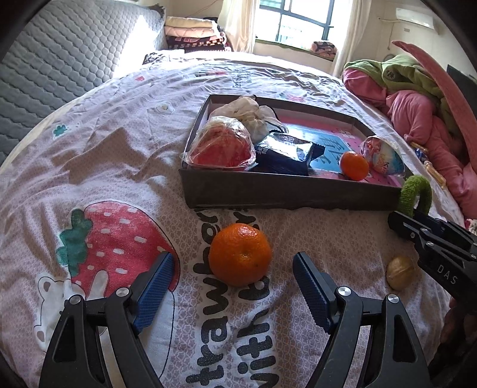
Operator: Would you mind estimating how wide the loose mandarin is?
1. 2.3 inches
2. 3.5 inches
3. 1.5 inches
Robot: 3
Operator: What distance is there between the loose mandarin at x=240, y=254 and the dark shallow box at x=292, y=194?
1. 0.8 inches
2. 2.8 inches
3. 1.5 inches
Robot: 2
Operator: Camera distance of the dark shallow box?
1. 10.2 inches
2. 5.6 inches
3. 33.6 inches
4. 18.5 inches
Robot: 2
